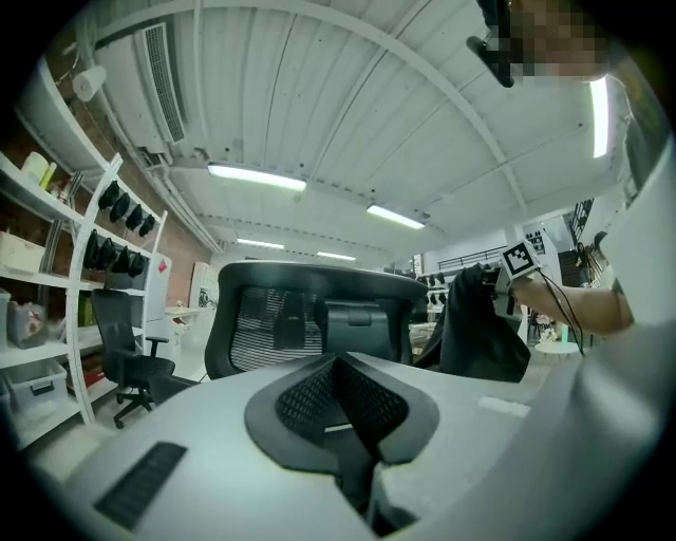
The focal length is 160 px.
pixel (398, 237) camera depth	4.15 m
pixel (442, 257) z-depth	4.89 m
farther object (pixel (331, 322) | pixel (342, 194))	Pixel (342, 194)
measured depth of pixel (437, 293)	3.21 m
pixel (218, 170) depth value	1.44 m
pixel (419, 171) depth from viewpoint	1.91 m
